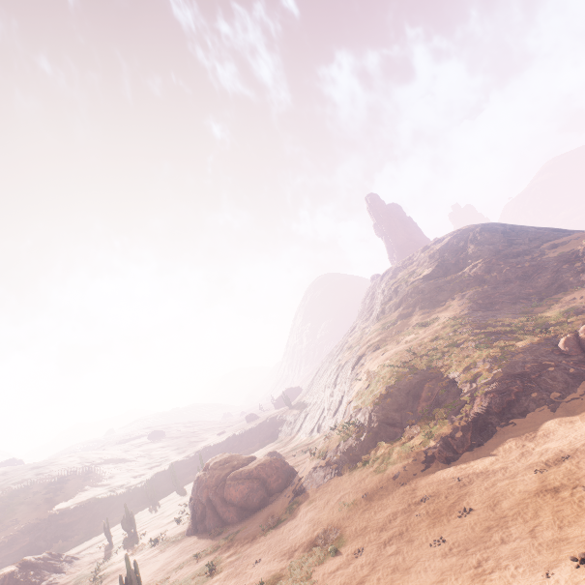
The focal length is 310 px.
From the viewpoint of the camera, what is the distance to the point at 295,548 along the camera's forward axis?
17736 millimetres

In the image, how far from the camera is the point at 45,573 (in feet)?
105

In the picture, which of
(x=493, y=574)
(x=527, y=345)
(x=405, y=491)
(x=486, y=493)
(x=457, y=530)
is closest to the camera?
(x=493, y=574)

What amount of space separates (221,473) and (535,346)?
2975cm

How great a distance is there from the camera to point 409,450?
71.1 ft

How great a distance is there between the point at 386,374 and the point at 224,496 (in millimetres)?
18429

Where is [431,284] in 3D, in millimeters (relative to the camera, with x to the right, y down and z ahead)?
(23920, -1313, 53522)

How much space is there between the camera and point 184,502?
44.4 metres

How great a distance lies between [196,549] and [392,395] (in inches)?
779

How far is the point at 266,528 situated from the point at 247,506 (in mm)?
4988

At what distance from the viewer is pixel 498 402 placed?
2191 centimetres

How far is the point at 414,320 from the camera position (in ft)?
150

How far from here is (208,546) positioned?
23.8 m

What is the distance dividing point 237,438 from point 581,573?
69.1m

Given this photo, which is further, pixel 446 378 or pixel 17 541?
pixel 17 541

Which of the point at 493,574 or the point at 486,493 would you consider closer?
the point at 493,574

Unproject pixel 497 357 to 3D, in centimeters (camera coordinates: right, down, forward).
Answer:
(1704, 540, 2606)

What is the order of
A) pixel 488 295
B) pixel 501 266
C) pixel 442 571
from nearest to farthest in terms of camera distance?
pixel 442 571 → pixel 488 295 → pixel 501 266

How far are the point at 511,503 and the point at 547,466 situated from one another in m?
3.27

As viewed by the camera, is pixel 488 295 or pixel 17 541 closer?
pixel 488 295

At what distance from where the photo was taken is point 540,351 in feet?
82.3

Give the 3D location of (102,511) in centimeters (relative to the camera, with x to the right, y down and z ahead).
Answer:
(-3368, 3881, 5475)

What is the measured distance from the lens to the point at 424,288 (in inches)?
2099
